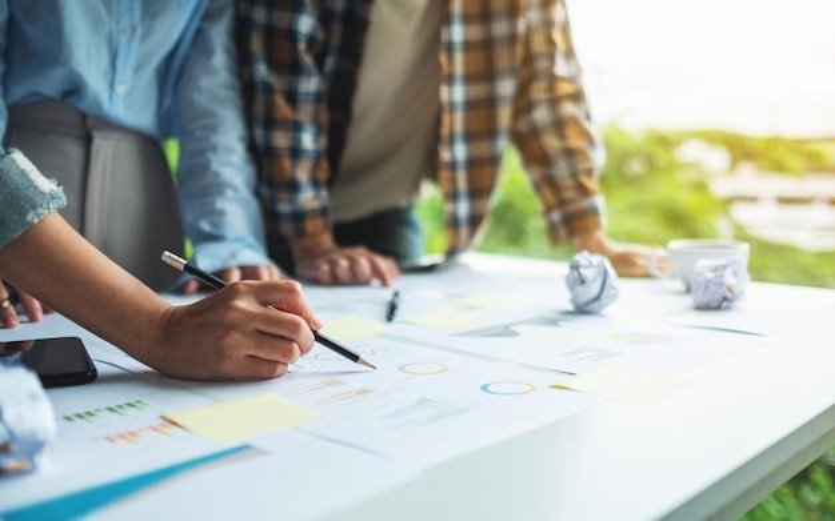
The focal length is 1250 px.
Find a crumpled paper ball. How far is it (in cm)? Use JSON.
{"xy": [591, 283], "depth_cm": 120.5}
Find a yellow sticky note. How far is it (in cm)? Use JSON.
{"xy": [242, 417], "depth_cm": 86.2}
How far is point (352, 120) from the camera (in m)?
1.59
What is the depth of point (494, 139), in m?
1.59
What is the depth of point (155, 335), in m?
0.96
